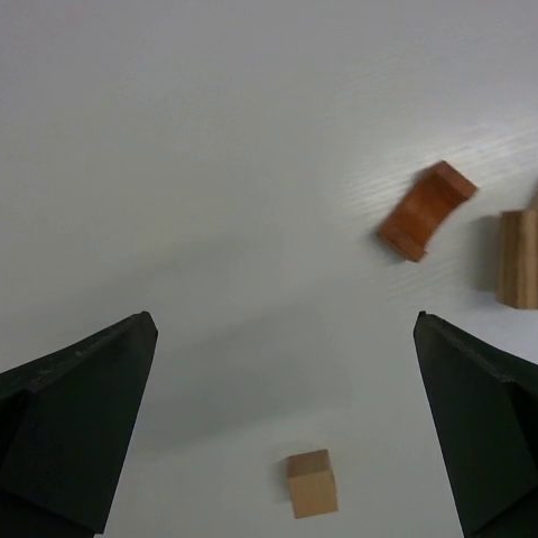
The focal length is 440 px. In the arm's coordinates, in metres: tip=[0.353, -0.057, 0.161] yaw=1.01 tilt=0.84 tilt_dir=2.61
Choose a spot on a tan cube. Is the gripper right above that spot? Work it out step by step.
Tan cube: at (312, 482)
Spot straight below the gripper: (298, 289)
Gap right in the picture ≈ 0.008 m
Gap up in the picture ≈ -0.125 m
Picture right, in the arm's axes = (cos(yaw), sin(yaw)) = (cos(1.01), sin(1.01)) = (0.532, 0.847)
Picture up, in the arm's axes = (-sin(yaw), cos(yaw)) = (-0.847, 0.532)
Move = gap right × picture right + gap up × picture up = 0.008 × (0.532, 0.847) + (-0.125) × (-0.847, 0.532) = (0.110, -0.060) m
Target = tip + move = (0.353, -0.057) + (0.110, -0.060) = (0.463, -0.117) m
Distance to move = √(0.110² + (-0.060)²) = 0.125 m
Lined up (within 0.02 m)? 0.125 ≥ 0.02, so no
